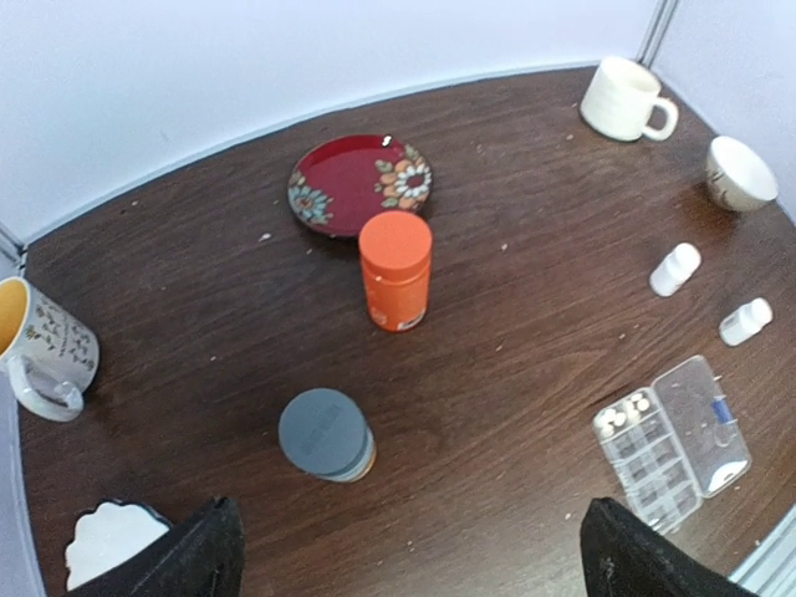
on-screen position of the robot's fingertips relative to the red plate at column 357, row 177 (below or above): below
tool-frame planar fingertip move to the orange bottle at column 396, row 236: left 13 millimeters and up 13 millimeters
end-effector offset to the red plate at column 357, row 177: left 64 millimeters, up 38 millimeters and forward 413 millimeters
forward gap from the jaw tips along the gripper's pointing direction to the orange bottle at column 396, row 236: 228 millimeters
